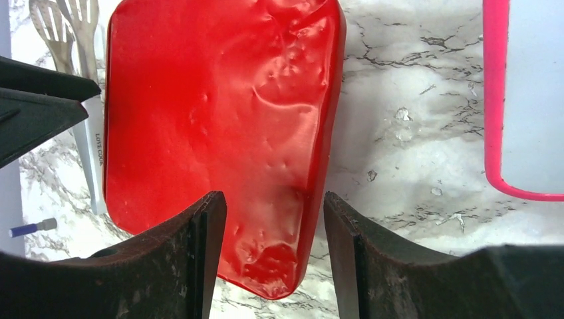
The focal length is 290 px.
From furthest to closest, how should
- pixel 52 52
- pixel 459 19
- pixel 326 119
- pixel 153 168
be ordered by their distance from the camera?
pixel 52 52
pixel 153 168
pixel 459 19
pixel 326 119

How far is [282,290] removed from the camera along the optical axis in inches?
6.39

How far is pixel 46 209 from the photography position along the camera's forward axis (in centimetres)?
48.8

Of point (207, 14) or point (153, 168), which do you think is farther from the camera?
point (153, 168)

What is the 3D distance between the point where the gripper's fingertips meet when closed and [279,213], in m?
0.01

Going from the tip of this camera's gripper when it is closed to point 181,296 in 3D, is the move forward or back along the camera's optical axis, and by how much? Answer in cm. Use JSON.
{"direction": "back", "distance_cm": 6.4}

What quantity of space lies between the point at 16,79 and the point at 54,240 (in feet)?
1.21

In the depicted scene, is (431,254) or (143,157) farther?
(143,157)

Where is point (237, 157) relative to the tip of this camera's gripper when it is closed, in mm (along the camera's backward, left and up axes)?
(-17, 21, 21)

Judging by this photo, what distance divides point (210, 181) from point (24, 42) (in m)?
0.53

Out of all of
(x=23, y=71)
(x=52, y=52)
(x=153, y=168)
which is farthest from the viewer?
(x=52, y=52)

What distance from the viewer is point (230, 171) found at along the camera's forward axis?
0.17 m

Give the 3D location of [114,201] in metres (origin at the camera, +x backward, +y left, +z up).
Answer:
(-0.225, 0.133, -0.032)

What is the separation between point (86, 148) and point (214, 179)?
0.27 meters

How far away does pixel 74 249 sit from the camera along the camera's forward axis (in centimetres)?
44.7

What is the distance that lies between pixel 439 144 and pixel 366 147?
45mm

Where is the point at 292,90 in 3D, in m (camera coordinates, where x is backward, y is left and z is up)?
(-0.149, -0.005, 0.037)

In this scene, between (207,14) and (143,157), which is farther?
(143,157)

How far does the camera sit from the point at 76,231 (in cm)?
43.8

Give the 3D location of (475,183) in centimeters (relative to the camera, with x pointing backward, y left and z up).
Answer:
(-17.0, -11.4, -1.3)

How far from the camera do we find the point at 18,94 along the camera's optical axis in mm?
179

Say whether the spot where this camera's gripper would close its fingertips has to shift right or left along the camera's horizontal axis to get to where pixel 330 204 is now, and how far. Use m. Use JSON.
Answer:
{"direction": "right", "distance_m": 0.026}

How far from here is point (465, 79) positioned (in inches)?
6.61

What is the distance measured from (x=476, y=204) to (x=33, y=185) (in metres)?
0.66

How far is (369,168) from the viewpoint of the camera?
0.661 feet

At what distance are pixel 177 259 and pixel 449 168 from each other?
0.16 m

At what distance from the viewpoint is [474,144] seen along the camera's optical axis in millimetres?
169
